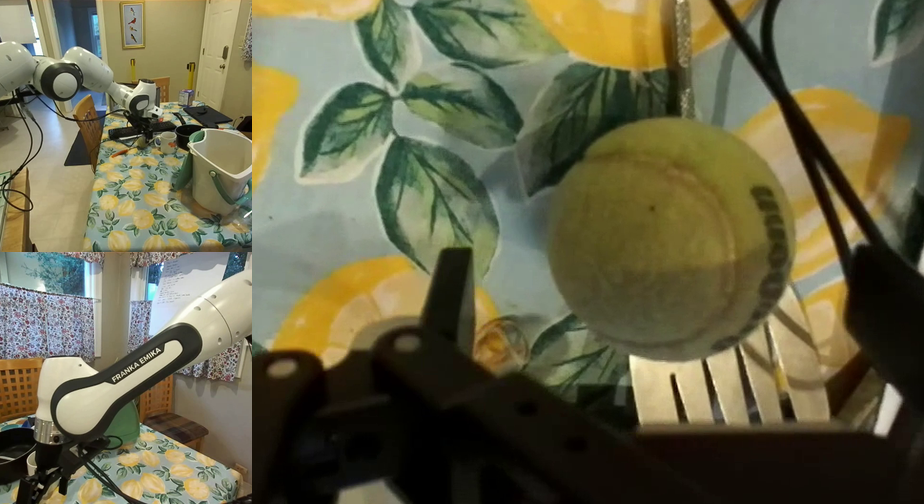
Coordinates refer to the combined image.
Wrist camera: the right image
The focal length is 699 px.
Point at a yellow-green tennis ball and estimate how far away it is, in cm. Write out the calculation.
Location: (672, 237)
Opposite edges: (580, 159), (764, 320)
Apparent size = √((764 − 580)² + (320 − 159)²) = 244 px
Real size ≈ 6.0 cm
Depth = focal length × real size / apparent size = 699 × 6.0 / 244 = 17.2 cm
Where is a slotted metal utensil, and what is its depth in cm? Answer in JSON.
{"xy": [729, 381], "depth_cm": 23.4}
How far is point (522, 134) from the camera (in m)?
0.209
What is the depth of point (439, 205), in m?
0.212
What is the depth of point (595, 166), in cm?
17.6
